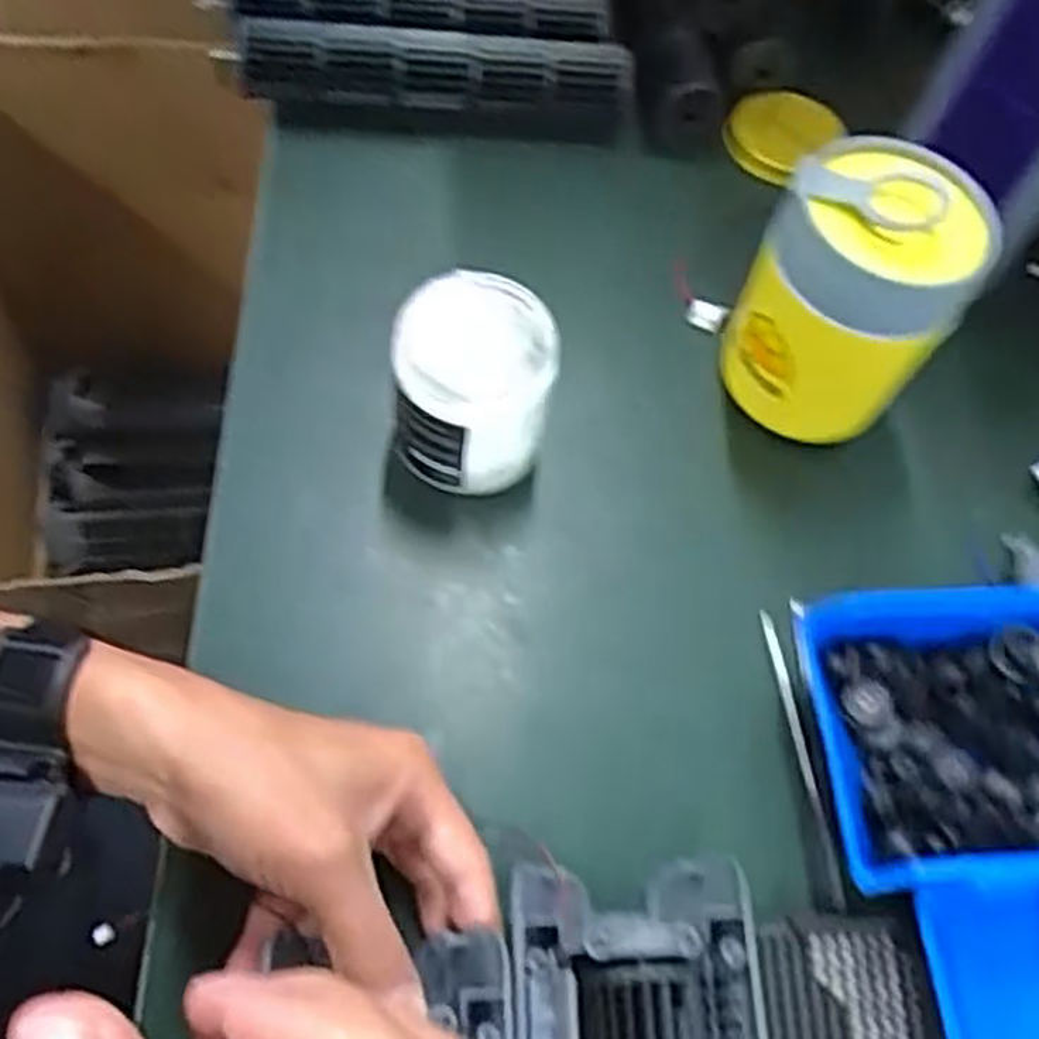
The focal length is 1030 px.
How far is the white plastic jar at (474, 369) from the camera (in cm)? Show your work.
Opposite edges: (474, 269), (474, 496)
Actual size ≈ 10.9 cm
Size in the image = 496 - 269 = 227 px
Distance from the camera = focal length * actual size / size in the image = 1030 * 10.9 / 227 = 49.5 cm
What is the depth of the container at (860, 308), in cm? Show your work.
Opposite edges: (926, 148), (781, 438)
Actual size ≈ 16.1 cm
Size in the image = sqrt((926 - 781)^2 + (438 - 148)^2) = 324 px
Distance from the camera = focal length * actual size / size in the image = 1030 * 16.1 / 324 = 51.2 cm
